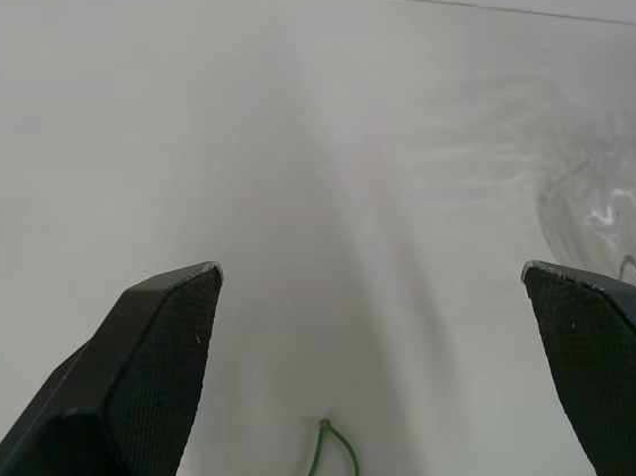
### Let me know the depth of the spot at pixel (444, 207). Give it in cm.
23.5

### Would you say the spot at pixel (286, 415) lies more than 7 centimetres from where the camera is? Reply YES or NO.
YES

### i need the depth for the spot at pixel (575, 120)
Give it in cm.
30.6

